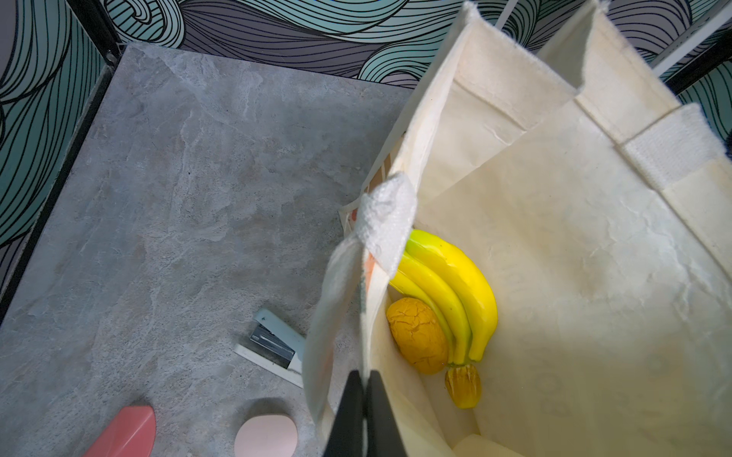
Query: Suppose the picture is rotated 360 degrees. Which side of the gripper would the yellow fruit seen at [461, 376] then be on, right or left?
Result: right
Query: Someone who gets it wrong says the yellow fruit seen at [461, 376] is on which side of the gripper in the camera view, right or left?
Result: left
